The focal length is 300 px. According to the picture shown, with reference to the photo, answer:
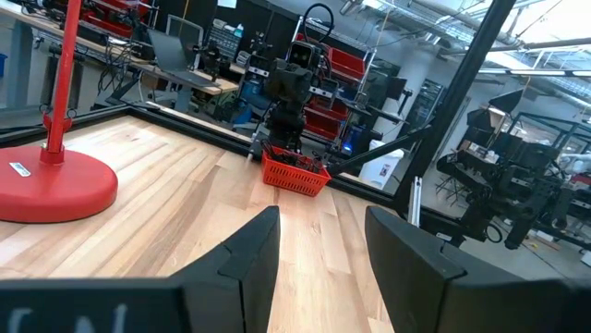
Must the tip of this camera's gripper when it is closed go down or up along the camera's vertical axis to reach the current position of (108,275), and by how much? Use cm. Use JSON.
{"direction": "down", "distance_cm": 8.5}

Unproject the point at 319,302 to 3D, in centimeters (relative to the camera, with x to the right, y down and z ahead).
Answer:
(2.6, 16.4, 37.0)

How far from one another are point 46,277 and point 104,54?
1.99 meters

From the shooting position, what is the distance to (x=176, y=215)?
0.43m

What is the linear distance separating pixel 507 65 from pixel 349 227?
214.86 inches

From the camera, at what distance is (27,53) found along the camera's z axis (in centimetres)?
222.5

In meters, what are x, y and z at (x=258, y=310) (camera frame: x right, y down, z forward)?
(-0.010, 0.034, 0.073)

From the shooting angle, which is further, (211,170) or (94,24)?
(94,24)

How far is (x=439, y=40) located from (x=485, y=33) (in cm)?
491.1

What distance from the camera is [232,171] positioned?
2.118 feet

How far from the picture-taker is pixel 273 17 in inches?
170.48

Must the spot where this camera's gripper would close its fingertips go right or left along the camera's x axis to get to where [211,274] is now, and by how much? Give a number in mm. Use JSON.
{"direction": "left", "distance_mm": 27}

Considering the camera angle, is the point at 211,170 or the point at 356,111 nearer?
the point at 211,170

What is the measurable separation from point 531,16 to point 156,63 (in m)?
4.95

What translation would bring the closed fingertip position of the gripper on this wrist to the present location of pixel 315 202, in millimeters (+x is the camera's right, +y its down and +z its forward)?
(28, 52, 548)

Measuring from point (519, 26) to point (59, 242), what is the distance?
563.7 centimetres

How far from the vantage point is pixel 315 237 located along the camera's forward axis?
20.36 inches

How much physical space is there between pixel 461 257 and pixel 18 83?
3187 mm

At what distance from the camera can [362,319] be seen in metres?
0.37

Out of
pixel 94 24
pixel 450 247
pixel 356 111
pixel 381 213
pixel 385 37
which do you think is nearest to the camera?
pixel 450 247

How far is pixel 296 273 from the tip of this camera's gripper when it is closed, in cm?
32.1

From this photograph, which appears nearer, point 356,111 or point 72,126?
point 72,126

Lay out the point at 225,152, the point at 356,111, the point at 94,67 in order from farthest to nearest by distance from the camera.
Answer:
the point at 356,111, the point at 94,67, the point at 225,152

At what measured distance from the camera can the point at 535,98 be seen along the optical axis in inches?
177.03

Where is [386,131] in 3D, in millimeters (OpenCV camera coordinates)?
(1350, -572, 4557)

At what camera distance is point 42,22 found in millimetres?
1830

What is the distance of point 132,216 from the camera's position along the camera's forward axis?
0.39 metres
